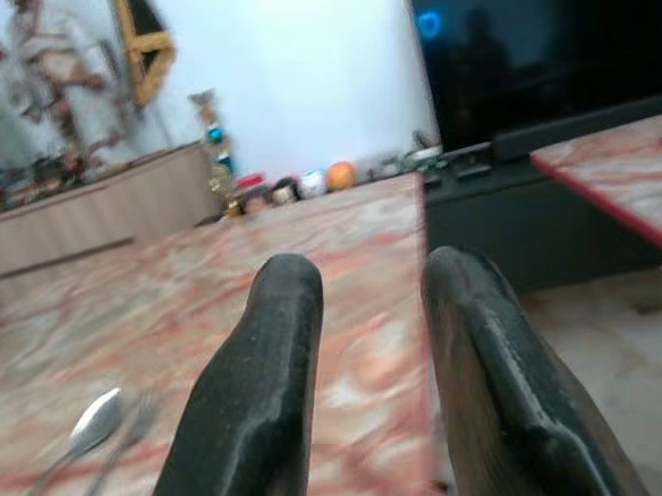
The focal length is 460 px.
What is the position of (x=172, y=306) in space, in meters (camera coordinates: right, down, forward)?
(-0.233, 0.085, 0.676)

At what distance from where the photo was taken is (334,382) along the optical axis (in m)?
0.392

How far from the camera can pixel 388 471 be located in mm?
289

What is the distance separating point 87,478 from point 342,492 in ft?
0.729

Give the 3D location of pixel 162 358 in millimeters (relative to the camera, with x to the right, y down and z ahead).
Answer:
(-193, 127, 528)

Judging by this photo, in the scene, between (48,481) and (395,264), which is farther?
(395,264)

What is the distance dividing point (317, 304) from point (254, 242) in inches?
30.68

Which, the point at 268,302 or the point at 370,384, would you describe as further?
the point at 370,384

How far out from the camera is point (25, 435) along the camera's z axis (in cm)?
46.4

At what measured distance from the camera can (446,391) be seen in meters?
0.086

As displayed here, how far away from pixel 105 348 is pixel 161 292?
161 mm

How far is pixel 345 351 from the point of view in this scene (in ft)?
1.409

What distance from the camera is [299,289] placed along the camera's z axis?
85 millimetres

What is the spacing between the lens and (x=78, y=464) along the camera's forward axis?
39.0cm

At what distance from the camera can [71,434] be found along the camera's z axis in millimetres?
415

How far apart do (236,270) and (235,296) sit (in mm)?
109

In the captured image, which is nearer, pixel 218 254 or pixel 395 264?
pixel 395 264

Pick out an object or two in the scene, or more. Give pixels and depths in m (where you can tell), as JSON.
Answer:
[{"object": "fork", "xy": [138, 424], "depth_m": 0.415}, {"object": "person", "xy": [45, 75]}]
